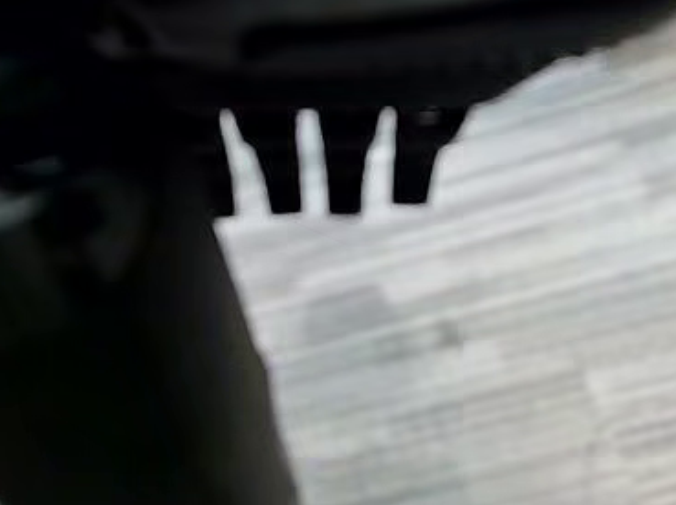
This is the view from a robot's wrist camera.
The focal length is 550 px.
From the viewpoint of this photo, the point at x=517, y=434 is 21.3 in away.
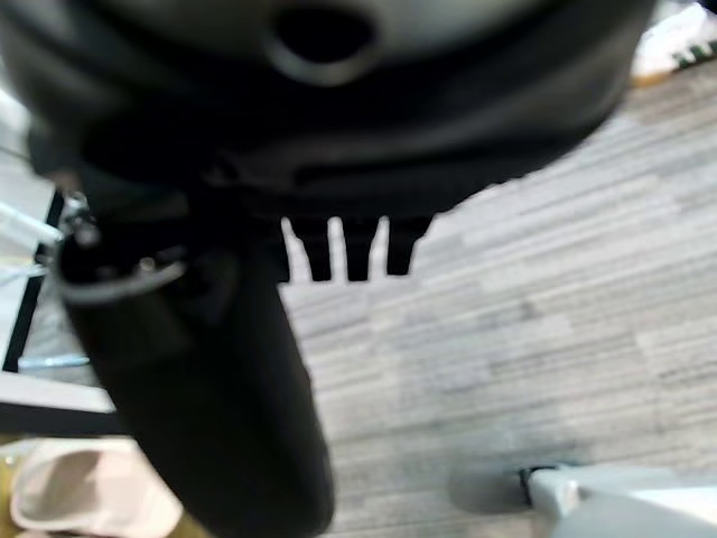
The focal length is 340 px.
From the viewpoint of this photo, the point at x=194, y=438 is 2.8 in away.
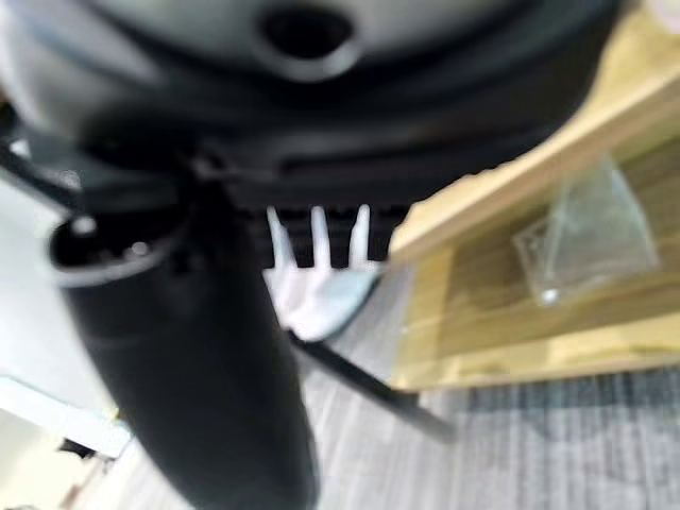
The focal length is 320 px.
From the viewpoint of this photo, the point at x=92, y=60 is 1.6 in away.
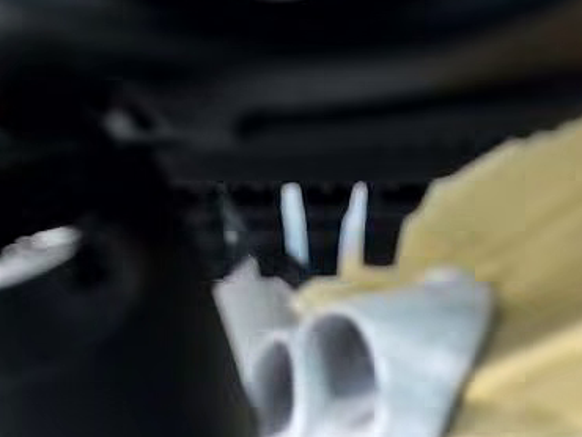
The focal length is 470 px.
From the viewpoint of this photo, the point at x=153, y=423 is 2.5 in away.
